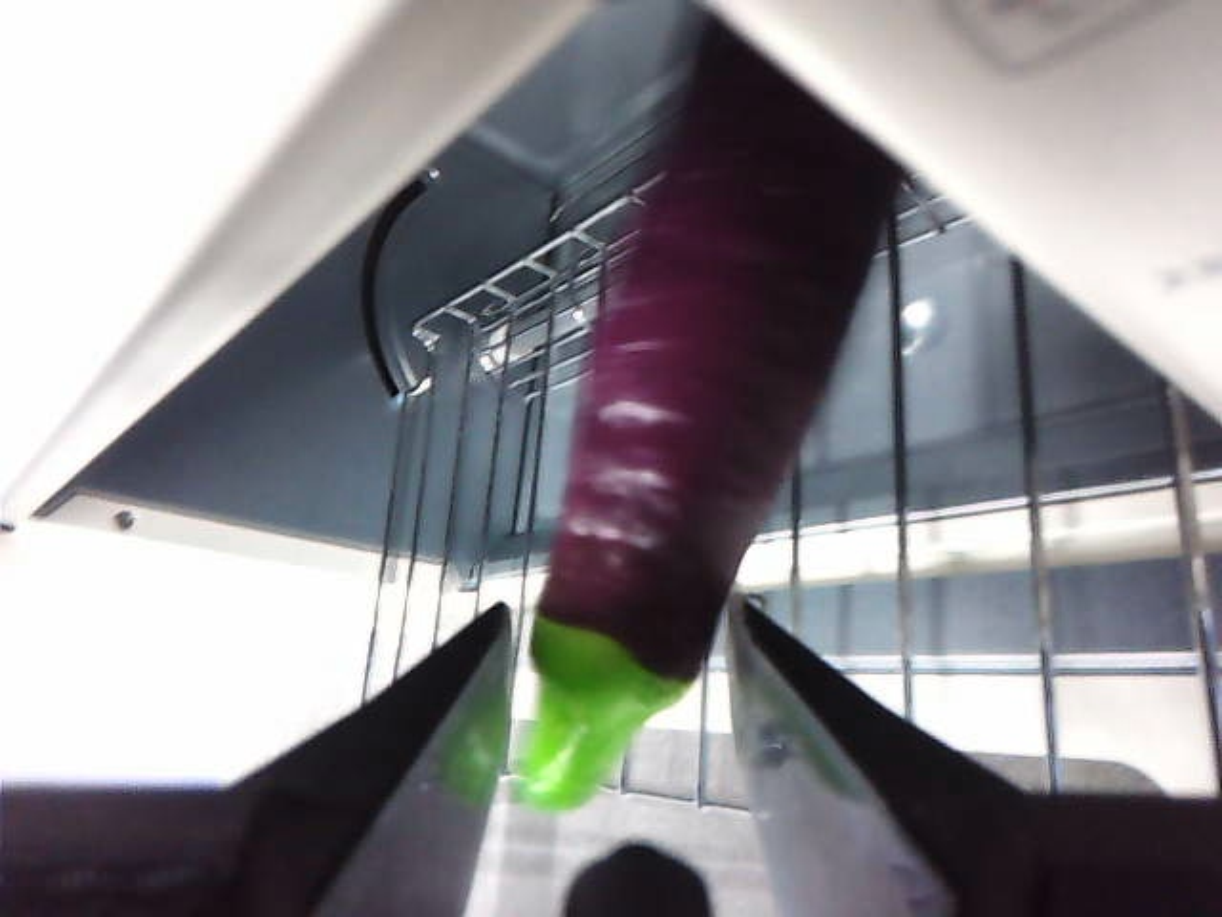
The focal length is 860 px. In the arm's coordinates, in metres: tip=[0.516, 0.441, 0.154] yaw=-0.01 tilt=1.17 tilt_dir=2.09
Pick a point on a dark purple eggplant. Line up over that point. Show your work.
Dark purple eggplant: pixel (716, 363)
Where the gripper would land: (625, 621)
Offset right in the picture ~ 0.035 m
Offset up in the picture ~ 0.022 m
Picture right, in the arm's axes = (cos(yaw), sin(yaw)) = (cos(-0.01), sin(-0.01)) = (1.000, -0.010)
Picture up, in the arm's axes = (-sin(yaw), cos(yaw)) = (0.010, 1.000)
Move = offset right * picture right + offset up * picture up = 0.035 * (1.000, -0.010) + 0.022 * (0.010, 1.000) = (0.035, 0.022) m
Target = tip + move = (0.516, 0.441) + (0.035, 0.022) = (0.551, 0.463) m
Distance to move = sqrt(0.035**2 + 0.022**2) = 0.041 m
Lined up before the move (within 0.02 m)? 0.041 >= 0.02, so no
